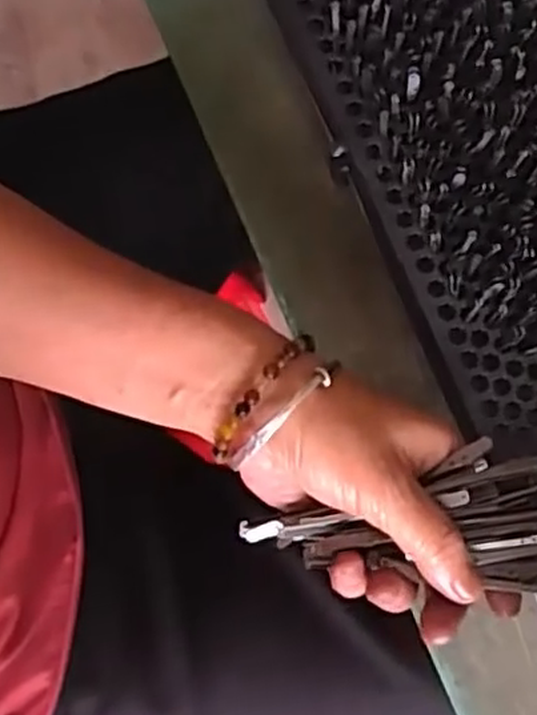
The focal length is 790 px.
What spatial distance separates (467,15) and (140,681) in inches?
14.99

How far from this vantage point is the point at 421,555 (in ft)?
0.99

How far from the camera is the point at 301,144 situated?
1.393 feet

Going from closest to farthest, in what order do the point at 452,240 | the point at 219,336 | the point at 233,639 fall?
the point at 219,336 → the point at 452,240 → the point at 233,639

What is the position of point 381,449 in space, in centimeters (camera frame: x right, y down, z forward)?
(4.4, 3.4, 30.3)

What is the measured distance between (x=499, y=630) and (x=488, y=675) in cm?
2.2

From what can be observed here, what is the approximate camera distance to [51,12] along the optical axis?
1113 mm

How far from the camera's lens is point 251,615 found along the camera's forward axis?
0.47 meters

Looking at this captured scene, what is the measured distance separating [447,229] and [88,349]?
164 millimetres

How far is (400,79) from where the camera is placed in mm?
349

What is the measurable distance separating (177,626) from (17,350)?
0.677 feet

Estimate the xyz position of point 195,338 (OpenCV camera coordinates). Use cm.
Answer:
(-2.7, -0.8, 31.4)

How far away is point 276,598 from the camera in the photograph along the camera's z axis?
472mm

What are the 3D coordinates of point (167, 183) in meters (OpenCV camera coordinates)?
(-0.073, -0.132, 0.596)

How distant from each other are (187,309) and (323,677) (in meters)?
0.25

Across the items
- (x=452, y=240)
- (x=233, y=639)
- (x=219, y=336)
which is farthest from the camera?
(x=233, y=639)

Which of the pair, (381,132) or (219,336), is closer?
(219,336)

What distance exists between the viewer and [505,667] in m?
0.40

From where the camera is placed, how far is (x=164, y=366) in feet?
1.05

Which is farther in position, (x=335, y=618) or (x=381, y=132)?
(x=335, y=618)

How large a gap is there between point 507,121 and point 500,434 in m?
0.14

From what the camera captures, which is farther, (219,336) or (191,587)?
(191,587)

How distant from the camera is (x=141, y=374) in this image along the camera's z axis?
12.82 inches
